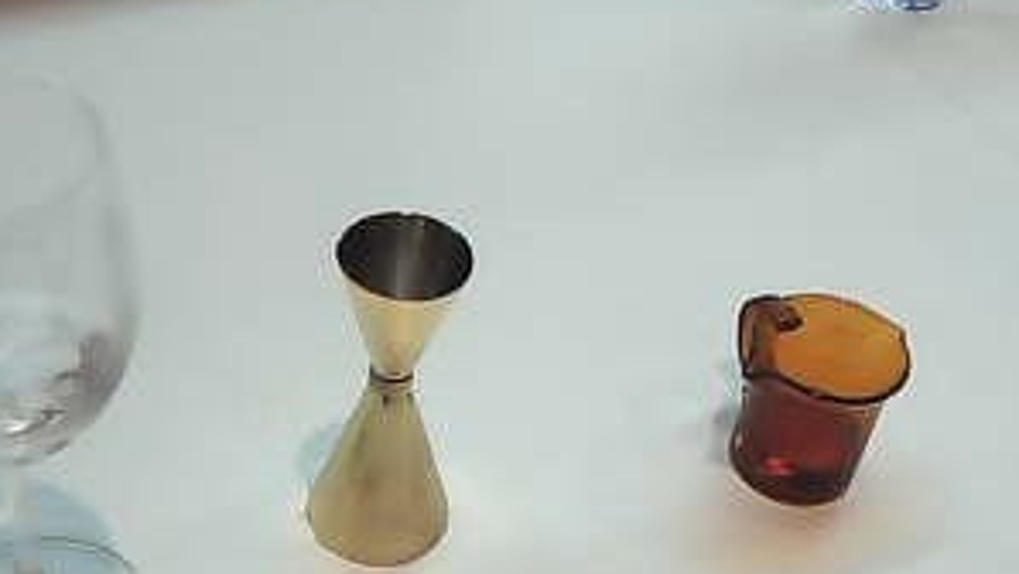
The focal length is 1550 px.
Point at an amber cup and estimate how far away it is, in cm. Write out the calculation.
Pixel: (825, 360)
Opposite edges: (811, 502), (827, 294)
Size in pixels = sqrt((827 - 811)^2 + (502 - 294)^2) = 209 px
Actual size ≈ 8.0 cm
Distance = focal length * actual size / size in pixels = 1550 * 8.0 / 209 = 59.3 cm
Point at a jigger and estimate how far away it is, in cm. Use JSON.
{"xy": [377, 510], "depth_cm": 54.4}
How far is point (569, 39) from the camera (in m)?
0.816
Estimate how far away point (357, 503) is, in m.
0.544
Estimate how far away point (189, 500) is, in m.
0.565
